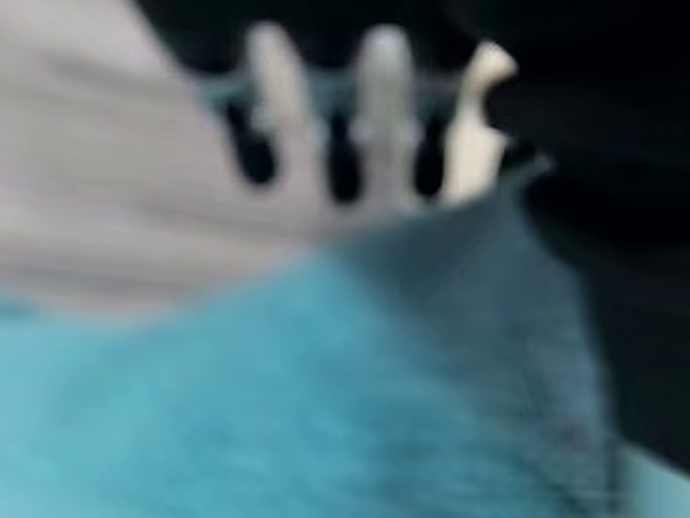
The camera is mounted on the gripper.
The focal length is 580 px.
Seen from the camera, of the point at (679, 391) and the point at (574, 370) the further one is the point at (574, 370).
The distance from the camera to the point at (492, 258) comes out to 13.3 cm.
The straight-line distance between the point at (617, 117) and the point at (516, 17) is 1.5 cm.
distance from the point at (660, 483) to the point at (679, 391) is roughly 1.8 cm
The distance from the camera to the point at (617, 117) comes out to 5.8 cm.
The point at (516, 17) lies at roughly 6.3 cm from the camera.
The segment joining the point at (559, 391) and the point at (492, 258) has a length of 3.5 cm.
